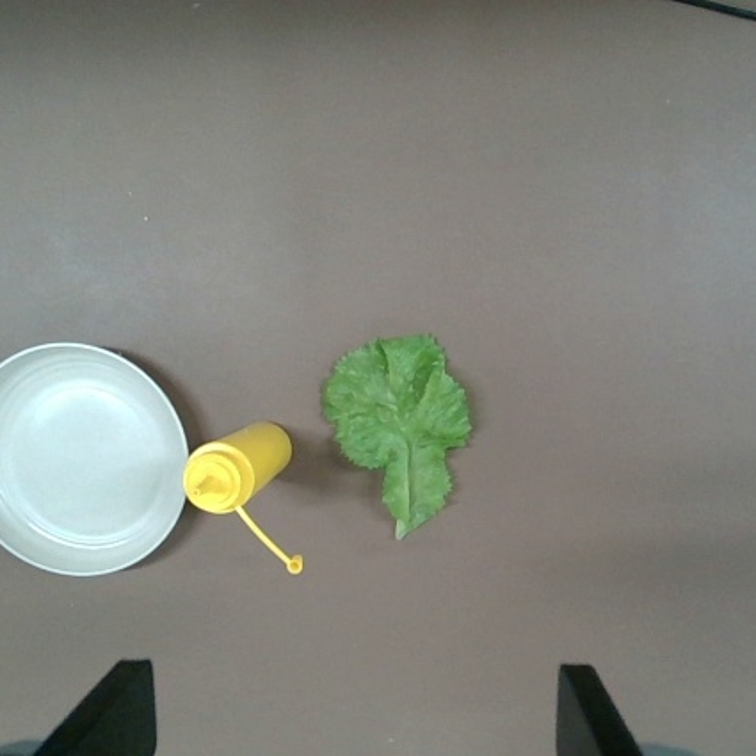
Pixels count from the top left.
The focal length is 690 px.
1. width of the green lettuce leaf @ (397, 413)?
0.108 metres.
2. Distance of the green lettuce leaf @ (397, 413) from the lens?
0.568 metres.
